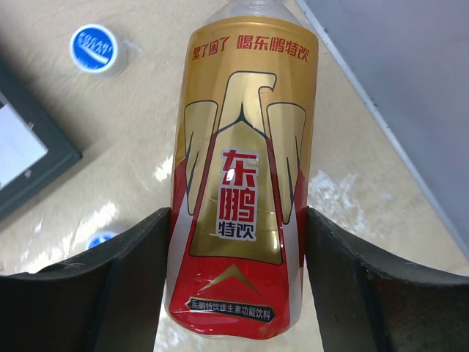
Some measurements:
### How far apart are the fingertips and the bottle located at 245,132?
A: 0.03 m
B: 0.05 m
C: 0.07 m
B

